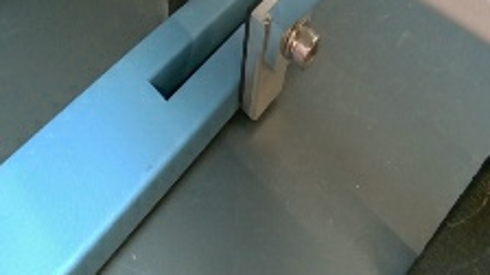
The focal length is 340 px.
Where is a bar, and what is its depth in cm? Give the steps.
Location: (110, 177)
Endpoints: (68, 108), (165, 193)
Size in pixels = √((165 − 68)² + (193 − 108)²) = 129 px
Real size ≈ 4.4 cm
Distance from the camera = focal length × real size ÷ size in pixels = 340 × 4.4 ÷ 129 = 11.6 cm
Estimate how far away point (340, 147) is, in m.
0.135
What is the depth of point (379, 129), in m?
0.139
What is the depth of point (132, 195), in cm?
11.4
